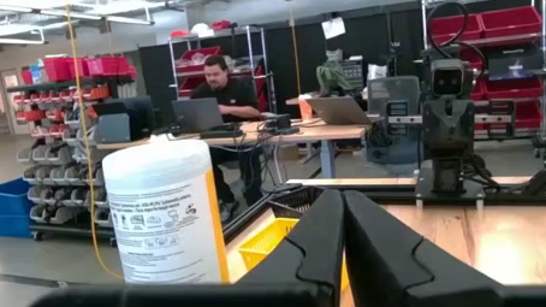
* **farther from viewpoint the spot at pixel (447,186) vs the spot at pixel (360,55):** the spot at pixel (360,55)
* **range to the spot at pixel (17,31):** 507 centimetres
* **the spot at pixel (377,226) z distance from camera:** 8 centimetres
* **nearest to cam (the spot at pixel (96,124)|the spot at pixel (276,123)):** the spot at pixel (276,123)
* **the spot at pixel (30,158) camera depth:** 322 centimetres
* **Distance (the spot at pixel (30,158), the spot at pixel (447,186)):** 335 centimetres
